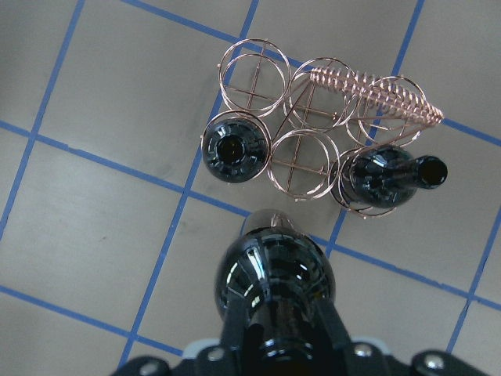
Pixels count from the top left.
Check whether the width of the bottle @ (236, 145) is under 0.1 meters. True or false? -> True.
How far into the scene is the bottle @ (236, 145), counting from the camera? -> 0.301 meters.
